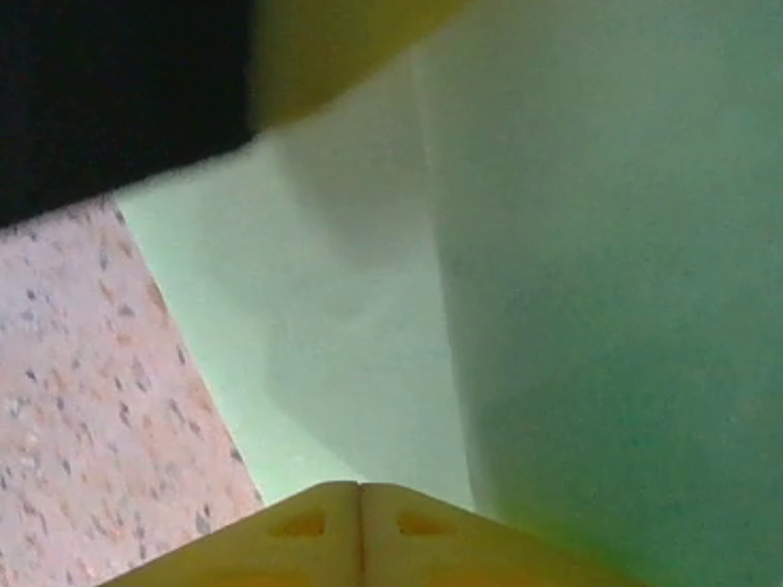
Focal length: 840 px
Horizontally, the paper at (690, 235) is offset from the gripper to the right.
